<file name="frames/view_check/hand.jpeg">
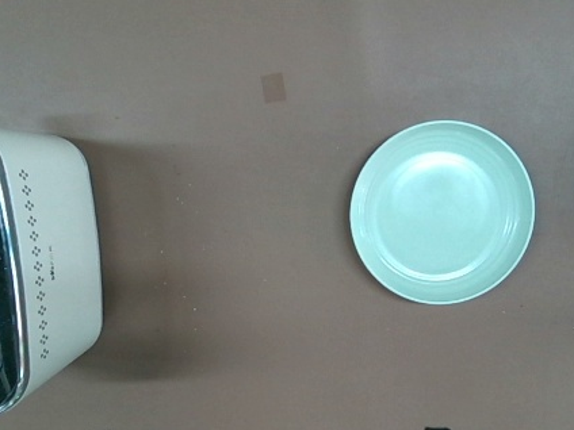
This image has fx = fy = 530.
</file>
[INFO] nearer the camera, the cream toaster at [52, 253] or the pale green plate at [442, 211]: The cream toaster.
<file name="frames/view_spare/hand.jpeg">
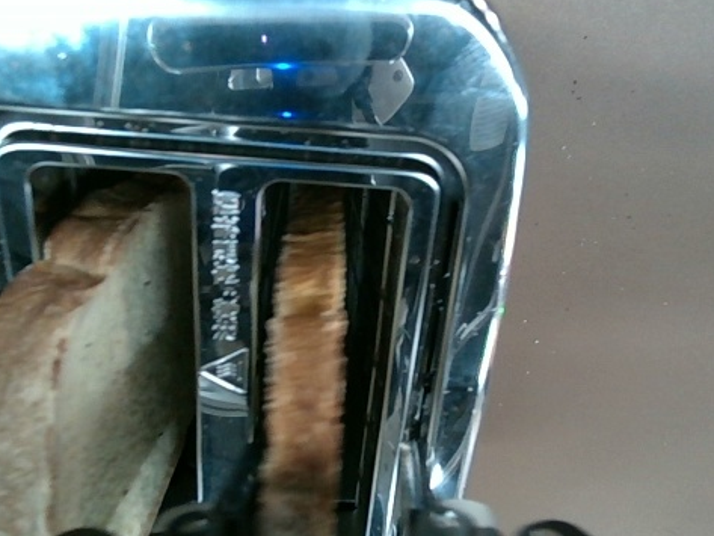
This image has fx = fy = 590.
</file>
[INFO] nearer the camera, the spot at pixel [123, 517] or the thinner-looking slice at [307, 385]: The thinner-looking slice at [307, 385].
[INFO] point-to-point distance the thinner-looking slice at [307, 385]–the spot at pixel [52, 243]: 2.7in.
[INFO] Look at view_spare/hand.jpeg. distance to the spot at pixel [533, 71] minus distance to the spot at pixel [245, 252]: 6.5in.
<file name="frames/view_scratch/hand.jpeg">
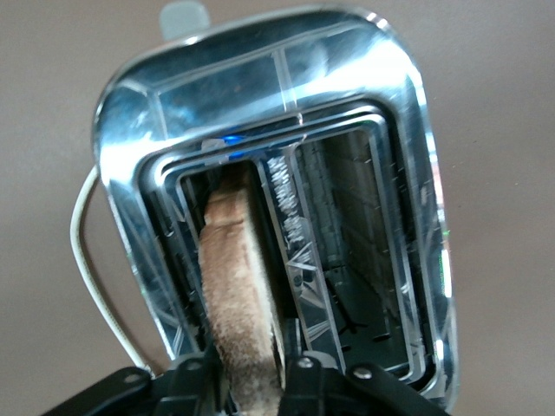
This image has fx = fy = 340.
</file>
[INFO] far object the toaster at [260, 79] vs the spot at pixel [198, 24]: The spot at pixel [198, 24].
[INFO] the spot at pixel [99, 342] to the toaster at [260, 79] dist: 13.6in.
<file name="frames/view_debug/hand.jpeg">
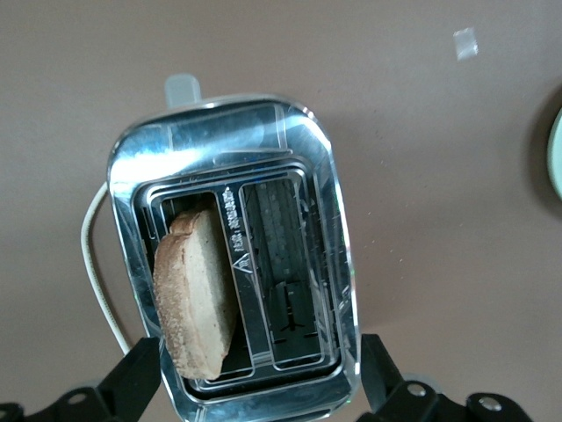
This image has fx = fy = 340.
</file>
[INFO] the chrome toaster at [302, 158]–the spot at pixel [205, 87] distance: 8.5in.
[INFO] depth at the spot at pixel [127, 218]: 8.6in.
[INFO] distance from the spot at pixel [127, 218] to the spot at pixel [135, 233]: 0.4in.
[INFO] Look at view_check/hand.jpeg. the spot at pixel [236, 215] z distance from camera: 23.5in.
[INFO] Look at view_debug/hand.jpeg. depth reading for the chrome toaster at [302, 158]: 8.6in.
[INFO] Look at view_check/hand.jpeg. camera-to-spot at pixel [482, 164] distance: 22.3in.
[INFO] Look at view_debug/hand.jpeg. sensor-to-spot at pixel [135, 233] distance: 8.7in.
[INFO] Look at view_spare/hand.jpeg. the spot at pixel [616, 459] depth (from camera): 16.9in.
